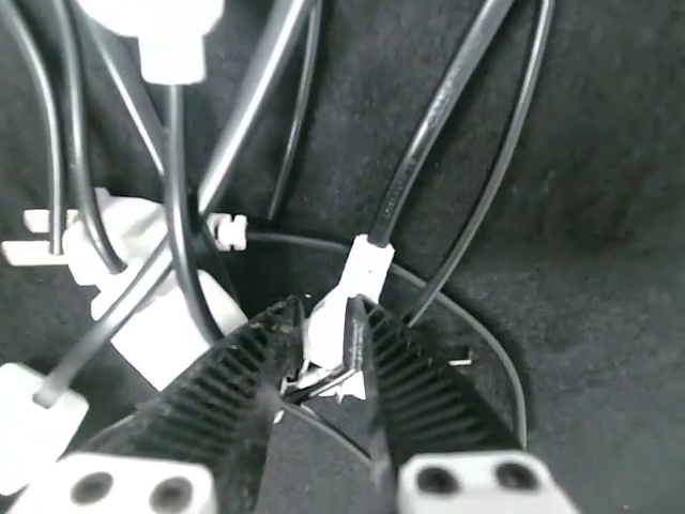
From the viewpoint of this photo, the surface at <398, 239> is 13 centimeters away.
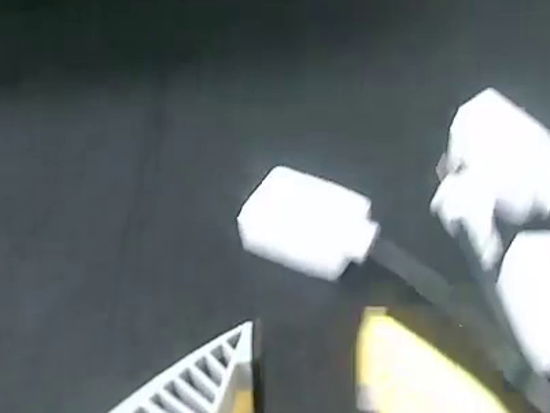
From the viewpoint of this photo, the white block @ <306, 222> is 25 centimeters away.
